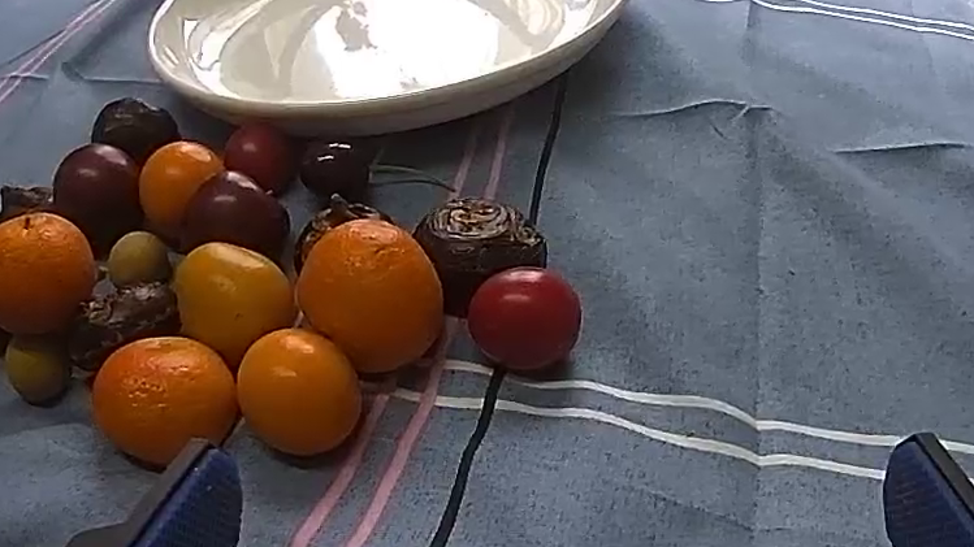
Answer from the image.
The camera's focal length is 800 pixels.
Side to side, the width of the red tomato at pixel <522, 317> is about 3.3 cm.
Looking through the camera, the dark brown fruit at pixel <225, 211> is about 25.9 cm away.
As the crow flies, the dark brown fruit at pixel <225, 211> to the white plate at pixel <392, 17> is 19.3 cm.
